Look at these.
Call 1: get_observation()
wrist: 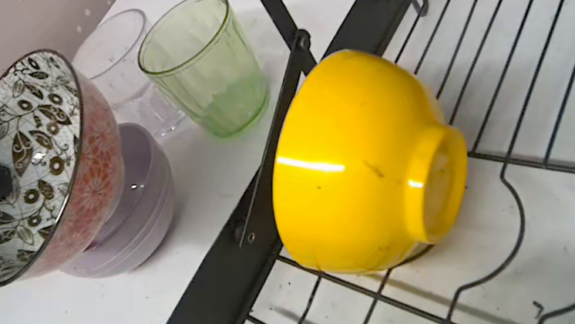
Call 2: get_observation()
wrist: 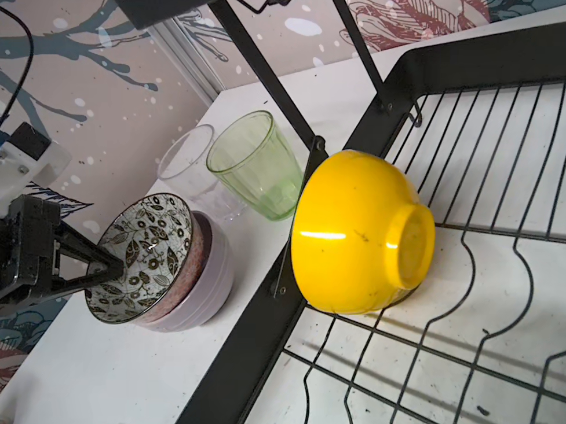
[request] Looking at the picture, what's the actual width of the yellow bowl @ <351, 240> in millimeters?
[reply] 93
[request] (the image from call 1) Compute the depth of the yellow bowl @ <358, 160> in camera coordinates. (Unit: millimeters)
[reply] 227
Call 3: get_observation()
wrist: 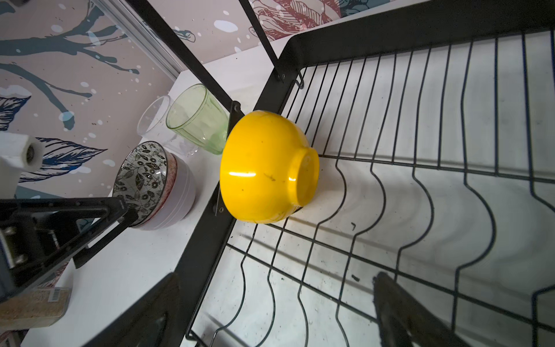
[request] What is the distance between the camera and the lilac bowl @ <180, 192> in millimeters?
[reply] 280
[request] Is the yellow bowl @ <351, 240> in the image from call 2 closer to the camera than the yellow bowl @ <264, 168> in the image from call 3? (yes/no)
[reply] no
